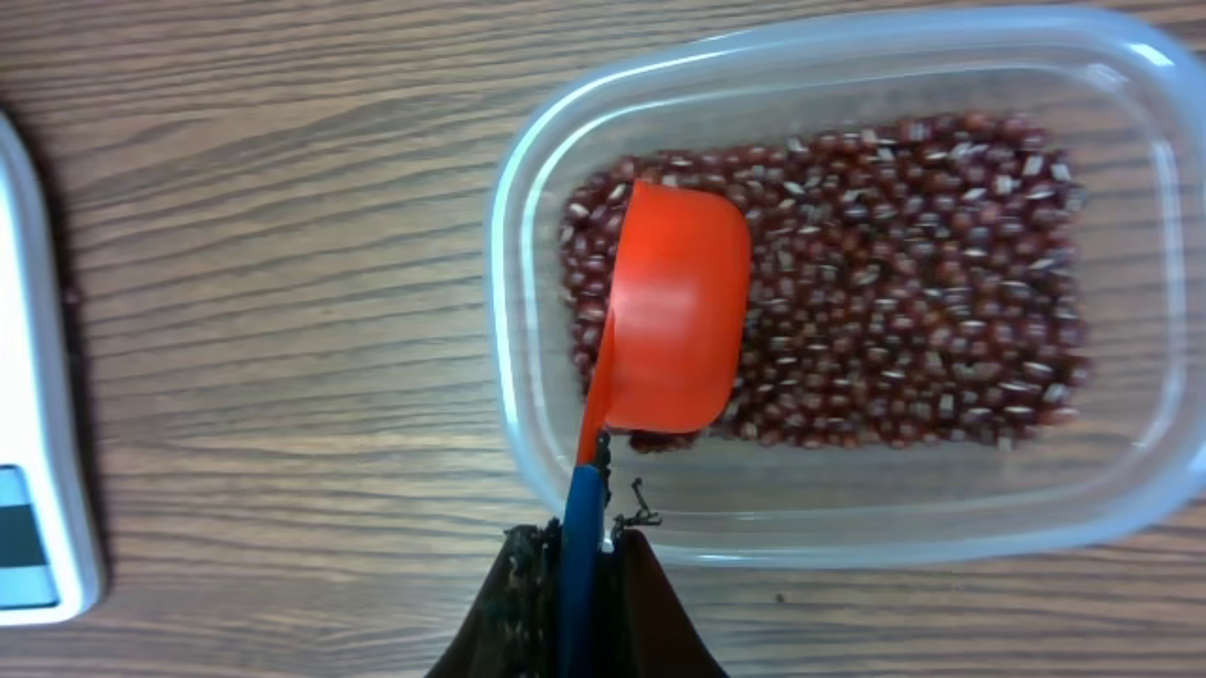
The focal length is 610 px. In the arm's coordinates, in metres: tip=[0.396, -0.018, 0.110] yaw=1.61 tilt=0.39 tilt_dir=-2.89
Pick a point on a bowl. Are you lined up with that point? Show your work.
Bowl: at (784, 507)
Where the gripper would land: (628, 421)
Offset right in the image ~ 0.054 m
Offset up in the image ~ -0.028 m
Image right, in the arm's axes = (cos(yaw), sin(yaw)) = (cos(1.61), sin(1.61)) = (-0.039, 0.999)
Image up, in the arm's axes = (-sin(yaw), cos(yaw)) = (-0.999, -0.039)
Move = offset right * image right + offset up * image up = 0.054 * (-0.039, 0.999) + (-0.028) * (-0.999, -0.039) = (0.026, 0.055) m
New position = tip + move = (0.396, -0.018) + (0.026, 0.055) = (0.422, 0.037) m
Distance to move = sqrt(0.026**2 + 0.055**2) = 0.061 m
Lined up (within 0.02 m)? 0.061 >= 0.02, so no
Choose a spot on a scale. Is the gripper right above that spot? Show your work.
Scale: at (51, 577)
Where the gripper would land: (628, 421)
Offset right in the image ~ -0.208 m
Offset up in the image ~ -0.060 m
Image right, in the arm's axes = (cos(yaw), sin(yaw)) = (cos(1.61), sin(1.61)) = (-0.039, 0.999)
Image up, in the arm's axes = (-sin(yaw), cos(yaw)) = (-0.999, -0.039)
Move = offset right * image right + offset up * image up = -0.208 * (-0.039, 0.999) + (-0.060) * (-0.999, -0.039) = (0.068, -0.205) m
New position = tip + move = (0.396, -0.018) + (0.068, -0.205) = (0.464, -0.223) m
Distance to move = sqrt(0.068**2 + (-0.205)**2) = 0.216 m
Lined up (within 0.02 m)? 0.216 >= 0.02, so no
